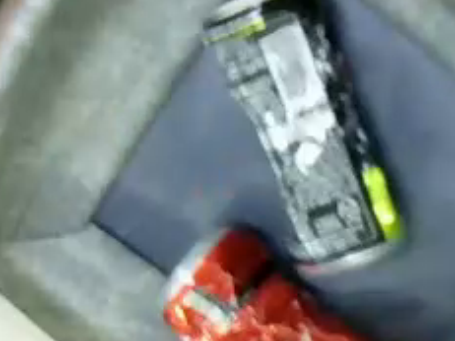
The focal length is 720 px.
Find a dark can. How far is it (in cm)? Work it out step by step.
Position in the image: (300, 131)
Edge pixels: (262, 144), (355, 106)
Span in pixels = sqrt((355 - 262)^2 + (144 - 106)^2) = 100 px
Real span: about 4.1 cm
Distance from the camera = focal length * real span / span in pixels = 720 * 4.1 / 100 = 29.5 cm
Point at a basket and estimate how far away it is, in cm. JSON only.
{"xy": [24, 150], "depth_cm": 29.7}
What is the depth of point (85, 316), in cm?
33.5
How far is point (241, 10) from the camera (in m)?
0.269
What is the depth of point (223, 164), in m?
0.327
